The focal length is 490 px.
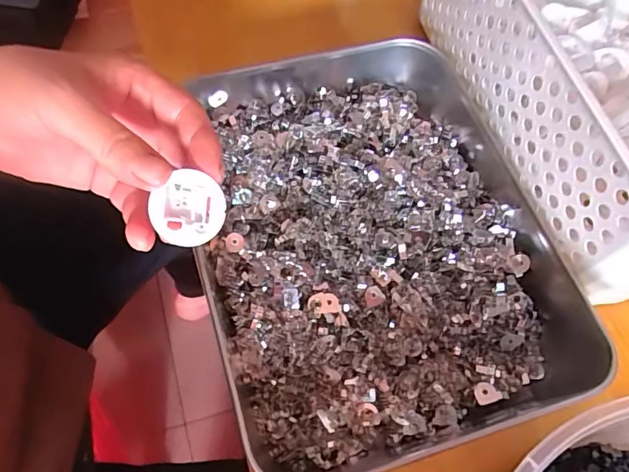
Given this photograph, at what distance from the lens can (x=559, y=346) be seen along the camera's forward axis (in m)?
0.298

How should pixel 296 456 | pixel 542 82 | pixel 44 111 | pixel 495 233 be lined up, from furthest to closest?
pixel 495 233, pixel 542 82, pixel 296 456, pixel 44 111

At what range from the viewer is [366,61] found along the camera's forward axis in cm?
34.9

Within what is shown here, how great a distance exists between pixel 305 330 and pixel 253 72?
173mm

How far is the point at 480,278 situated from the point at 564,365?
0.217 ft

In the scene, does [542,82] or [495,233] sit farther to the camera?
[495,233]

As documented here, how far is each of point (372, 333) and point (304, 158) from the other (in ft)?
0.408

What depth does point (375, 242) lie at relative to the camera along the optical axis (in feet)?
0.999

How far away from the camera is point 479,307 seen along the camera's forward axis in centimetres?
29.9

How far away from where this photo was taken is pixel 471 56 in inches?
13.37

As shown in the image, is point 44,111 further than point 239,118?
No

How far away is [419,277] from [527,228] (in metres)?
0.072

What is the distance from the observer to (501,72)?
308 millimetres

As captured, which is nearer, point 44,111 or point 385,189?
point 44,111

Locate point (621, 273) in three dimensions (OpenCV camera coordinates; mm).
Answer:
(158, 19, 267)

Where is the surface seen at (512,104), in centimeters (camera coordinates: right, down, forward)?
(12.0, -8.0, 30.9)

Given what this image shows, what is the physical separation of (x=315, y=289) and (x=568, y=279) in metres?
0.145

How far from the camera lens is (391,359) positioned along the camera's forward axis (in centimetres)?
28.3

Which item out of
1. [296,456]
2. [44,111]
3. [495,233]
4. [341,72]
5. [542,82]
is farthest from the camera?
[341,72]

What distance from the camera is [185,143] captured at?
0.225 metres

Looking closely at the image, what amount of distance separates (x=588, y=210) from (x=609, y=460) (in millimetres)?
130

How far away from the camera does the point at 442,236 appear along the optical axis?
1.000ft

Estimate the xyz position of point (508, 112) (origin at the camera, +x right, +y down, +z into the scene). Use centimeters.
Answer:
(12.0, -7.7, 31.5)
